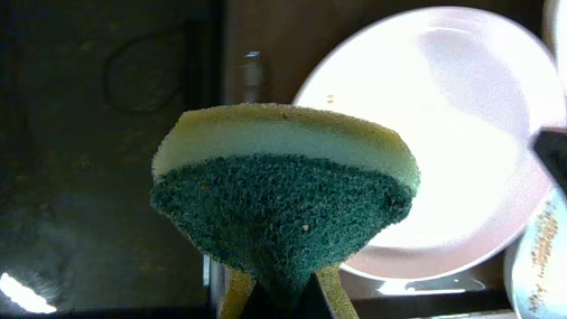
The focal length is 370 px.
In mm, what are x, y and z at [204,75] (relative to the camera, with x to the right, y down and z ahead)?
(-48, -51, 221)

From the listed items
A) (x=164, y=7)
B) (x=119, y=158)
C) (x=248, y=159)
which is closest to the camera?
(x=248, y=159)

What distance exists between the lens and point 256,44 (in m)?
0.22

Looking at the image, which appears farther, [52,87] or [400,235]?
[400,235]

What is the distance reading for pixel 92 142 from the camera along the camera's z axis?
0.737ft

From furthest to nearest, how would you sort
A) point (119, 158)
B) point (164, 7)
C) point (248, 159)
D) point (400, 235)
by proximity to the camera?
point (400, 235)
point (119, 158)
point (164, 7)
point (248, 159)

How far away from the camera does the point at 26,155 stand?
0.22 meters

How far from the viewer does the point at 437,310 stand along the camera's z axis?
1.003 ft

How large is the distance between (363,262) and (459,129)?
12.0cm

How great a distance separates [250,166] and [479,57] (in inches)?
8.98

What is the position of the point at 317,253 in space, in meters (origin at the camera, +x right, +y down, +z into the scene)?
(0.008, 0.021, 0.082)

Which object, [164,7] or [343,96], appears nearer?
[164,7]

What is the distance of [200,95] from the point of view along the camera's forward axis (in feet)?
0.74

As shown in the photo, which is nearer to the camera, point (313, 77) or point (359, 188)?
point (359, 188)

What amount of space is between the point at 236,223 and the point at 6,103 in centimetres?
20.3

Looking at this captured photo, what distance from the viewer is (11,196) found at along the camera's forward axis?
0.23 metres

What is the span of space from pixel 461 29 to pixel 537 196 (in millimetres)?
142

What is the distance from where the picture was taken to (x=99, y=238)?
0.24 metres

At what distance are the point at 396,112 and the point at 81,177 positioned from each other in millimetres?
210

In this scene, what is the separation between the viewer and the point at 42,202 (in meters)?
0.23

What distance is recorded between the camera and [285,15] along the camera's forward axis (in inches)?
8.60

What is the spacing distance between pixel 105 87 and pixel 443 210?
25.0 centimetres

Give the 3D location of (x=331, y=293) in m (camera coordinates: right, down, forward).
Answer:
(0.011, 0.030, 0.080)
